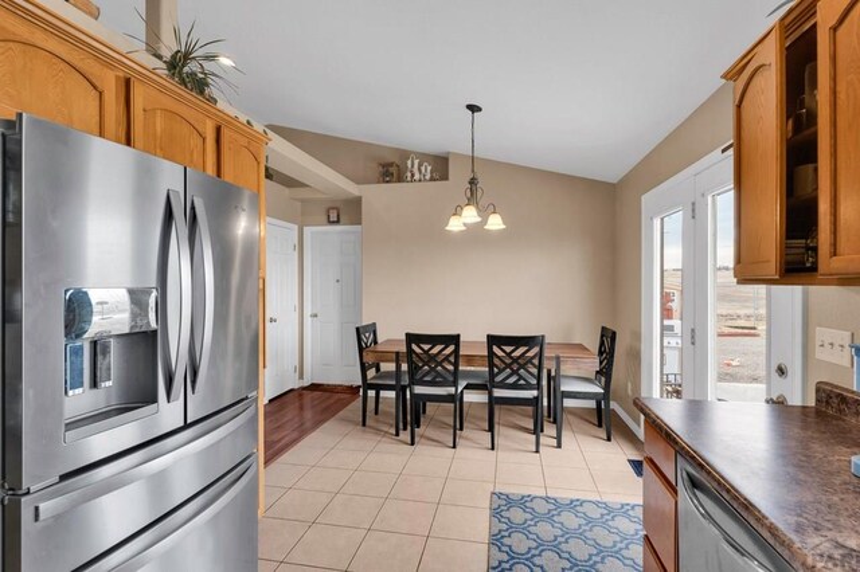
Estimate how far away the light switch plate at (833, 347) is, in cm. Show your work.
Edges: (833, 328), (833, 364)
True size ≈ 12.0 cm
Apparent size = 364 - 328 = 36 px
Focal length ≈ 410 px
Distance from the camera = focal length * true size / apparent size = 410 * 12.0 / 36 = 136.7 cm
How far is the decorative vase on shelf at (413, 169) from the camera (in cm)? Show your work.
Edges: (411, 154), (412, 182)
True size ≈ 32.7 cm
Apparent size = sqrt((412 - 411)^2 + (182 - 154)^2) = 28 px
Distance from the camera = focal length * true size / apparent size = 410 * 32.7 / 28 = 478.8 cm
